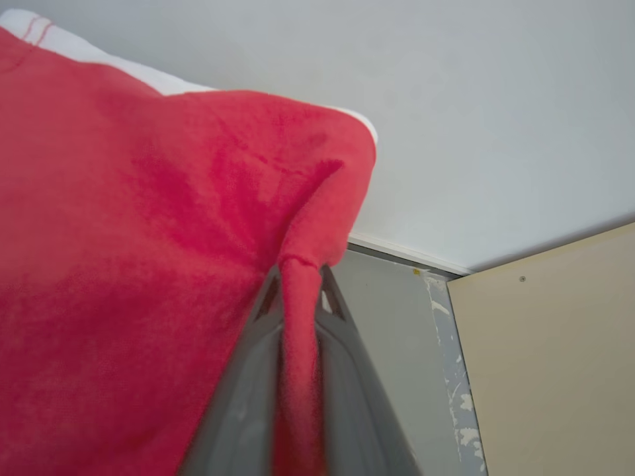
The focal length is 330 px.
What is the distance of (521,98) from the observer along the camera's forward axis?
0.311 m

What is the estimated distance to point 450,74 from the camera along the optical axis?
29.5cm

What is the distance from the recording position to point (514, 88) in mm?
304

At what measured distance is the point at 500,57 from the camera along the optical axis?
0.278 meters

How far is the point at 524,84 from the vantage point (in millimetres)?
299

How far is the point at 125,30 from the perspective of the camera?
277 mm

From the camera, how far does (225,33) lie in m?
0.277

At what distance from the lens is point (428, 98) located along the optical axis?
31.5 centimetres
